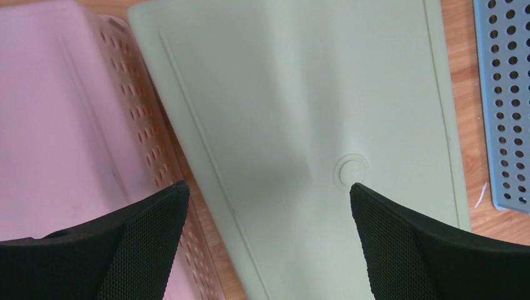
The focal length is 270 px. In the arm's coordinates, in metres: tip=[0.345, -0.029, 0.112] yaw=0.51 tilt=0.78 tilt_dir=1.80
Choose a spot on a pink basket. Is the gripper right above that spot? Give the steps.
Pink basket: pixel (89, 159)
Where the gripper would land: (261, 178)
Offset right in the picture ≈ -0.092 m
Offset up in the picture ≈ 0.015 m
Picture right, in the arm's axes = (cos(yaw), sin(yaw)) = (cos(0.51), sin(0.51)) = (0.873, 0.488)
Picture up, in the arm's axes = (-sin(yaw), cos(yaw)) = (-0.488, 0.873)
Move = offset right * picture right + offset up * picture up = -0.092 * (0.873, 0.488) + 0.015 * (-0.488, 0.873) = (-0.088, -0.032) m
New position = tip + move = (0.345, -0.029) + (-0.088, -0.032) = (0.257, -0.061) m
Distance to move = sqrt((-0.088)^2 + (-0.032)^2) = 0.094 m
Lined up (within 0.02 m)? 0.094 >= 0.02, so no
